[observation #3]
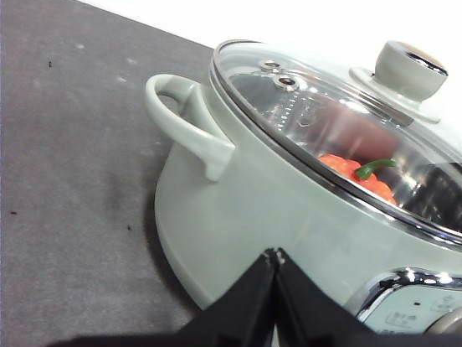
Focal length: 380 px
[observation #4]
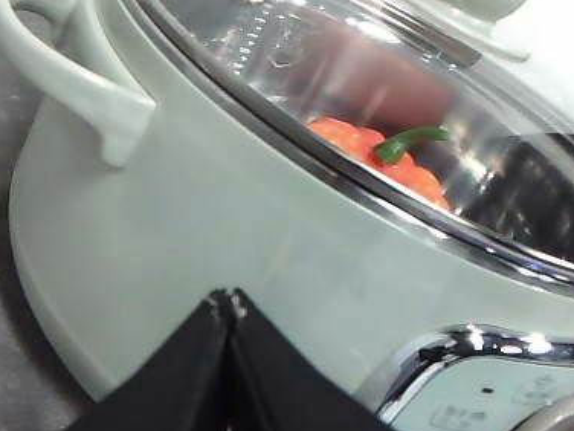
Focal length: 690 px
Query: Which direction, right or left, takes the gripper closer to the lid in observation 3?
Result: right
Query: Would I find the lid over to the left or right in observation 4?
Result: right
